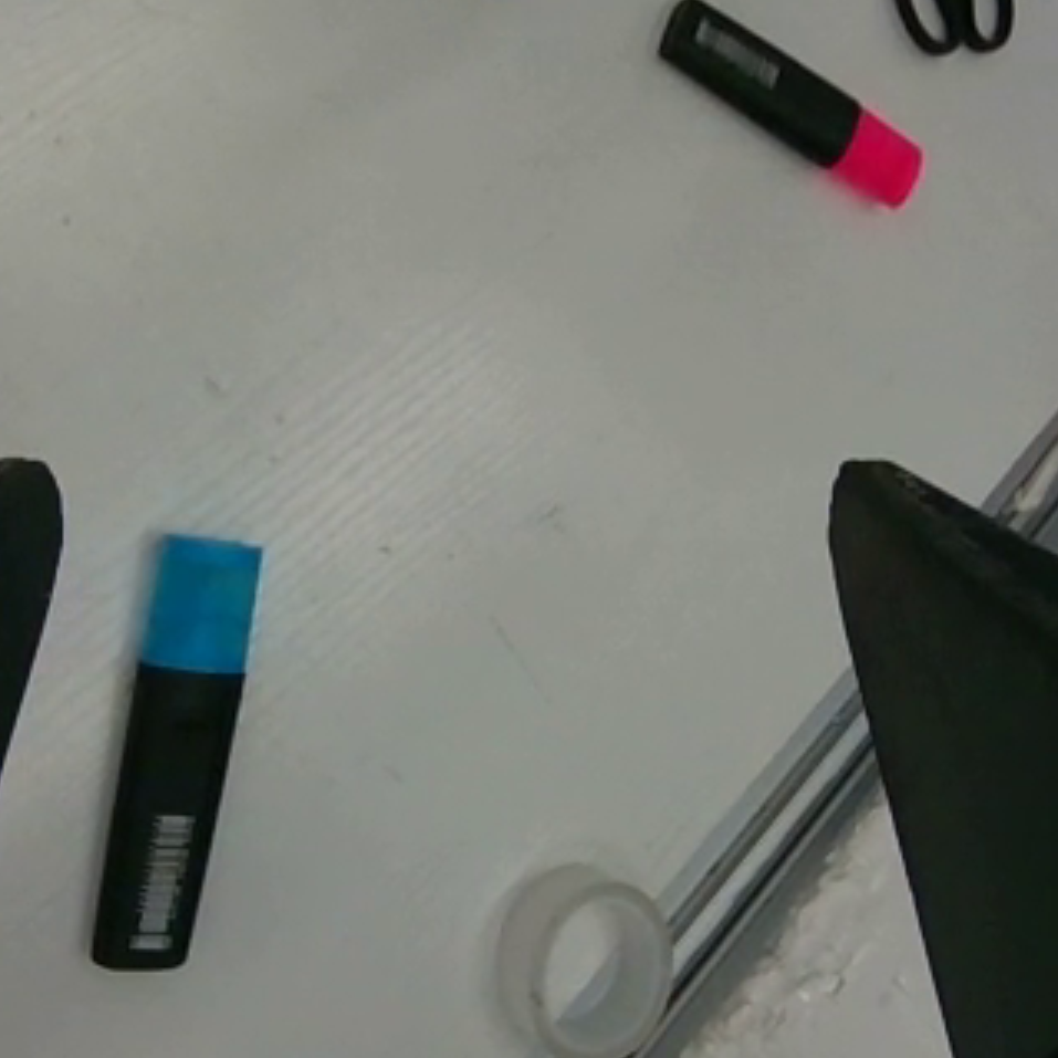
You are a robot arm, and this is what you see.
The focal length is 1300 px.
Q: If the pink cap at [877, 160] were shoved straight away from the blue cap at [203, 608], which way would it slide in the camera's view, left or right?
A: Right
Q: If I'm facing the camera, should I look to my left or right of the blue cap at [203, 608] to find the pink cap at [877, 160]?
A: Left
